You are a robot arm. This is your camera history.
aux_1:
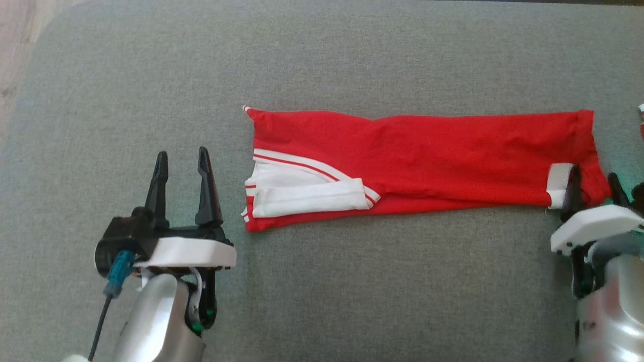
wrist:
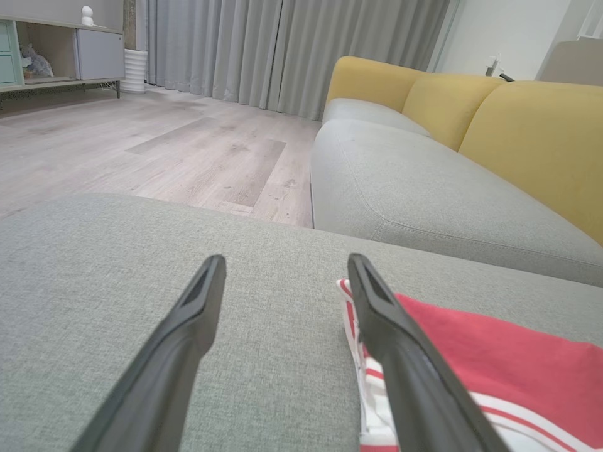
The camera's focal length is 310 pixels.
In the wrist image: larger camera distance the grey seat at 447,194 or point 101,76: Point 101,76.
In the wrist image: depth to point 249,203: 1.26 m.
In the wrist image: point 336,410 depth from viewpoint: 0.16 m.
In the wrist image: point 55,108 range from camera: 1.87 m.
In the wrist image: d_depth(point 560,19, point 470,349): 1.28 m.
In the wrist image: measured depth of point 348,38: 3.20 m.
